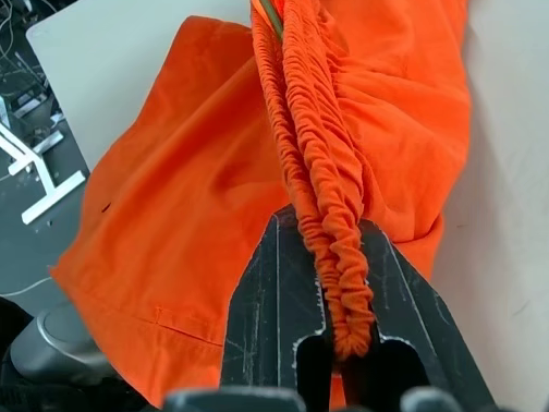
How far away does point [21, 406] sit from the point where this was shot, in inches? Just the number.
12.7
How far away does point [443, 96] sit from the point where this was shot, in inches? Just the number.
6.8
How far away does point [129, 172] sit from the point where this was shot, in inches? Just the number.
9.8
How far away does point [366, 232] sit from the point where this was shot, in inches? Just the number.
2.9
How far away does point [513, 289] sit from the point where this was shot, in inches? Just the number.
7.2
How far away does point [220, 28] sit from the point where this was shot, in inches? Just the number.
11.1
